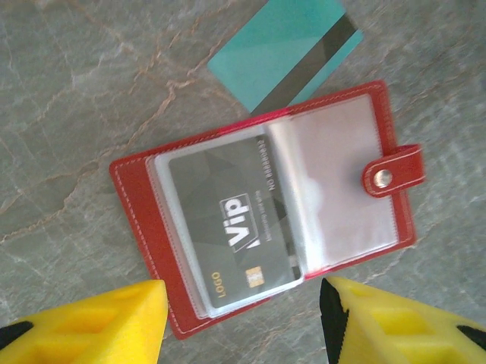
Determine how far the end effector tips are from the grey VIP card at [235, 220].
Answer:
~6.7 centimetres.
